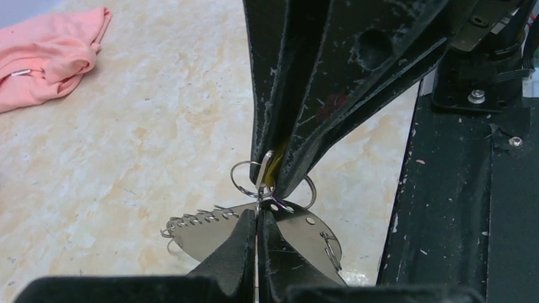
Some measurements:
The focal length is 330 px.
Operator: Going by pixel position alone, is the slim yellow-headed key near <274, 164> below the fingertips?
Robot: no
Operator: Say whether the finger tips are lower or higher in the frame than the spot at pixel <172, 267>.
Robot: higher
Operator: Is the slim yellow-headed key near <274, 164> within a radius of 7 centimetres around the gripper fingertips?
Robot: yes
